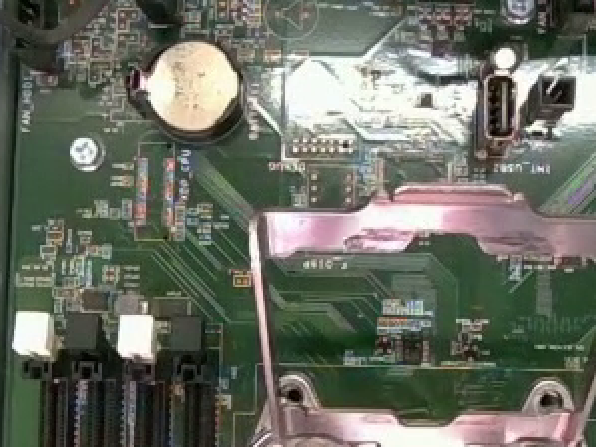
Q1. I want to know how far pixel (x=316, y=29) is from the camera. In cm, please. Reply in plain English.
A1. Pixel (x=316, y=29) sits 18.3 cm from the camera.

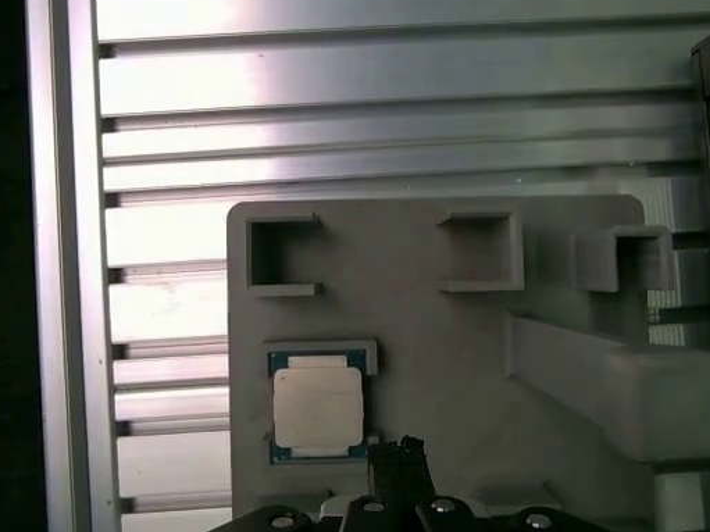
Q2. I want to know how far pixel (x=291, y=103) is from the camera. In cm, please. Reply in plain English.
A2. Pixel (x=291, y=103) sits 29.1 cm from the camera.

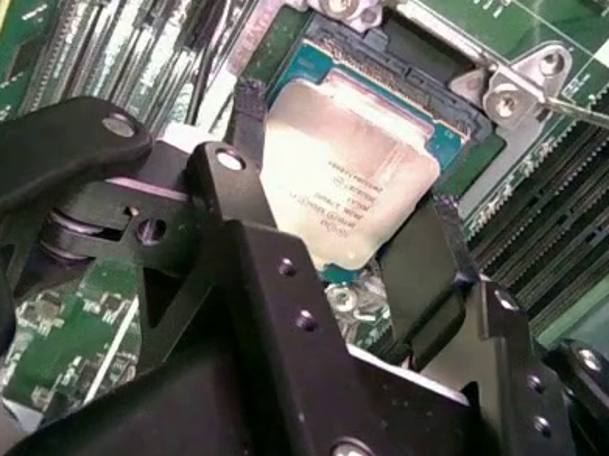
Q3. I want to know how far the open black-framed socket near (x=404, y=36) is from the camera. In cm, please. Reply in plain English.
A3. The open black-framed socket near (x=404, y=36) sits 14.2 cm from the camera.

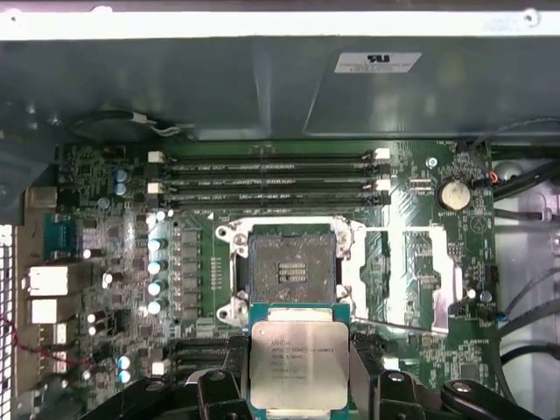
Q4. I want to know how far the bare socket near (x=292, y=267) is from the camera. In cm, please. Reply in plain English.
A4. The bare socket near (x=292, y=267) sits 23.6 cm from the camera.

